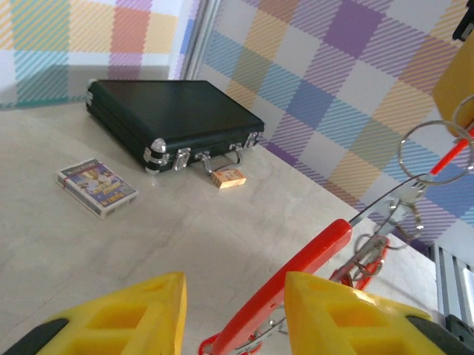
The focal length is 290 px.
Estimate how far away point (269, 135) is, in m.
0.762
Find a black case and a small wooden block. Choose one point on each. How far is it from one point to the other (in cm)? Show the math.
Black case: at (167, 121), depth ≈ 47.1 cm
Small wooden block: at (231, 177), depth ≈ 51.0 cm
Gap in the image plane ≈ 13.8 cm
Depth gap = 51.0 - 47.1 = 3.9 cm
Distance = √(gap in the image plane² + depth gap²) = √(13.8² + 3.9²) = 14.3 cm
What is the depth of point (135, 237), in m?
0.356
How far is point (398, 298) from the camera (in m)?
0.446
